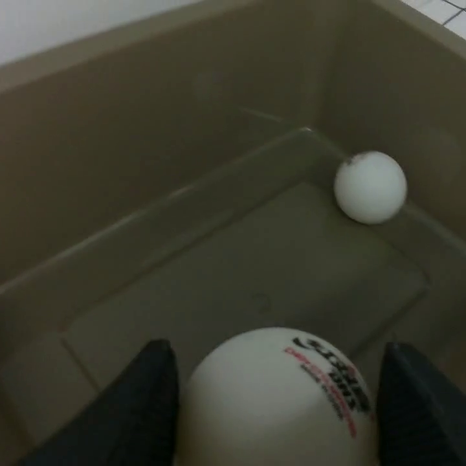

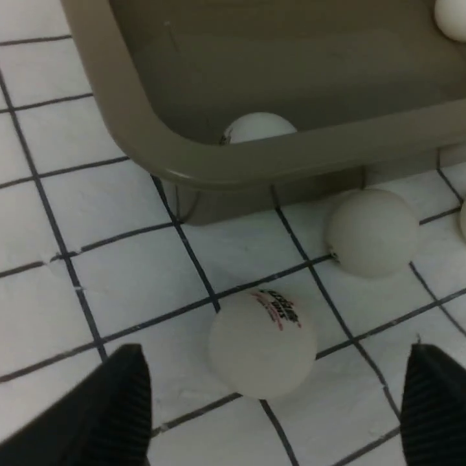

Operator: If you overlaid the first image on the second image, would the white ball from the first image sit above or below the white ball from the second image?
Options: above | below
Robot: above
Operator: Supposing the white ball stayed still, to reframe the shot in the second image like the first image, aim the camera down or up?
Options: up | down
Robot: down
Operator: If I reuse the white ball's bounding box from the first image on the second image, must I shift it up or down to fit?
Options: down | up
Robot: down
